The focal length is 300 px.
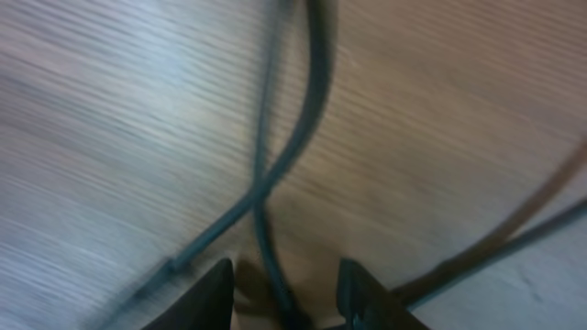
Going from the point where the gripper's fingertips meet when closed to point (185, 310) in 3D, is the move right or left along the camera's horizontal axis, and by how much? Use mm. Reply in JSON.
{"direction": "left", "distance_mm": 22}

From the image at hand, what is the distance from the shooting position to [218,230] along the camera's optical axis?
9.9 cm

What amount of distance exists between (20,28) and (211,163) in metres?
0.08

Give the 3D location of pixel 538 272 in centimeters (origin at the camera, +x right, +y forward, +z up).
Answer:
(8.0, 9.4, -3.5)

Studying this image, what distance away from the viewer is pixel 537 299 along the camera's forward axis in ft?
0.31

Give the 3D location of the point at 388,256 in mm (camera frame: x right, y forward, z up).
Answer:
(32, 97, -30)

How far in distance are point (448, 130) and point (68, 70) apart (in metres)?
0.13

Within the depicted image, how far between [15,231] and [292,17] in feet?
0.39

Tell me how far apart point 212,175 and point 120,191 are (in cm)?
3.2

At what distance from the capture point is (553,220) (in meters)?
0.09

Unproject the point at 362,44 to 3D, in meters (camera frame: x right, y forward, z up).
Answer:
(0.023, 0.095, 0.038)

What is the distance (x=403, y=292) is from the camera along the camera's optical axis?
9.7cm

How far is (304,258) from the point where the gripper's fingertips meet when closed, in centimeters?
0.7

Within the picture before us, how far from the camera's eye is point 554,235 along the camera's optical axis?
9.4cm

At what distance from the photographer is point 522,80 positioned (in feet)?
0.30

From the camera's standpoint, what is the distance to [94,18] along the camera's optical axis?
98mm

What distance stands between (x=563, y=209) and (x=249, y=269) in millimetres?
102

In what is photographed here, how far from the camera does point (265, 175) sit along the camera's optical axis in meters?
0.10

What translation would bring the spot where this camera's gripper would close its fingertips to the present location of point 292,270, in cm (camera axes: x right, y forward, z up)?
(0.1, 0.4, -0.1)

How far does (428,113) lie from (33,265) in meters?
0.14

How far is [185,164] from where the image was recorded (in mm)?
99
